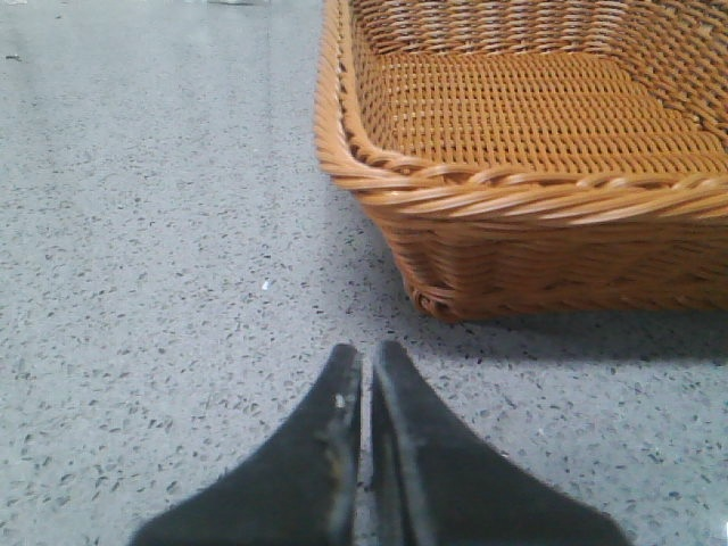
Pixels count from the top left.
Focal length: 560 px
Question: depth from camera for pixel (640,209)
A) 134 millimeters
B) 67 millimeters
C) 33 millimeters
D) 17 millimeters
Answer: A

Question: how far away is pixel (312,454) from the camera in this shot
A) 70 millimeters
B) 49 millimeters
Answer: A

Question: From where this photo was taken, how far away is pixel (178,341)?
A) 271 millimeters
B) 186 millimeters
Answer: B

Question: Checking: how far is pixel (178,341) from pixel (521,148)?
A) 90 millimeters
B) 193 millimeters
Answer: B

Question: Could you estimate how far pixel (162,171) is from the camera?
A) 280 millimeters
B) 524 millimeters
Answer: A

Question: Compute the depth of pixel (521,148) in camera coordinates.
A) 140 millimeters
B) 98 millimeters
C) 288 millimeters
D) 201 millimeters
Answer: C

